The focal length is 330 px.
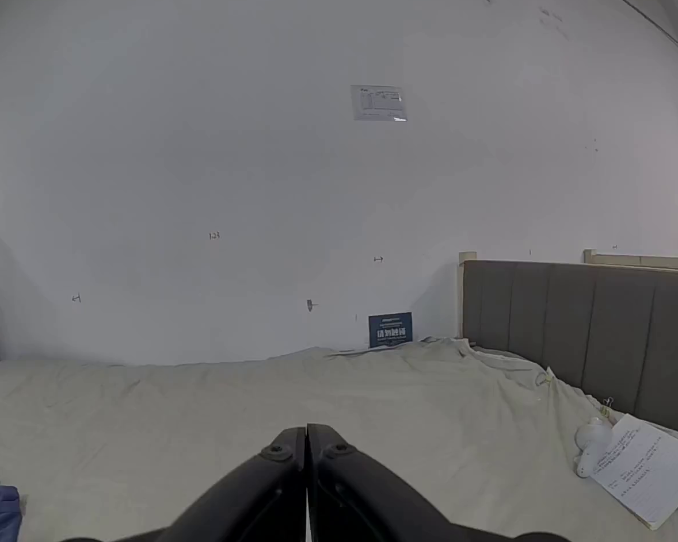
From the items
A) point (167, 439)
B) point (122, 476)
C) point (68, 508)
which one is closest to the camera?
point (68, 508)

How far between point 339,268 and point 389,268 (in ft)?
0.648

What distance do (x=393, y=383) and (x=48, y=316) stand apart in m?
1.431

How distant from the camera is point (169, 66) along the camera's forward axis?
1088 millimetres

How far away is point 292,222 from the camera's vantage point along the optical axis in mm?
1201

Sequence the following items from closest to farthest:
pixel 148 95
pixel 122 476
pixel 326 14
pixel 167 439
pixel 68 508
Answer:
pixel 68 508 < pixel 122 476 < pixel 167 439 < pixel 148 95 < pixel 326 14

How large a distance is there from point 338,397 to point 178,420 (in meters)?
0.388

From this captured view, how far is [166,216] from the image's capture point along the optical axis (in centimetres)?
112.3

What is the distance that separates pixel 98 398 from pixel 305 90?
51.50 inches

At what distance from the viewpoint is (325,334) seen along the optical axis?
1.233 meters

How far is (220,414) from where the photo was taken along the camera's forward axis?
0.677 metres

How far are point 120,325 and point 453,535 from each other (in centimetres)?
139.2

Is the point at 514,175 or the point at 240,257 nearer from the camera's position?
the point at 240,257

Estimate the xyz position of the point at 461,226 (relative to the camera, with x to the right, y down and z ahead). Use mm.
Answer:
(513, -187, 1310)

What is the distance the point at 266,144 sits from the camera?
1.174m

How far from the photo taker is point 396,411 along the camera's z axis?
0.668m

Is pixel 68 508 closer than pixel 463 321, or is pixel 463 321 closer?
pixel 68 508

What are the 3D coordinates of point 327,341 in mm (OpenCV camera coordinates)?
(-41, 271, 1235)

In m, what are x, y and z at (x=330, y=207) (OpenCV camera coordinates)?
(-0.030, -0.239, 1.222)

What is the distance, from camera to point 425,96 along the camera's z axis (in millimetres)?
1266

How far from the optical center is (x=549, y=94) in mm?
1371

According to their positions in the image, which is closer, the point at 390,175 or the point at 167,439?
the point at 167,439

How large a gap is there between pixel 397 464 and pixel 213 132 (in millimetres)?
1234
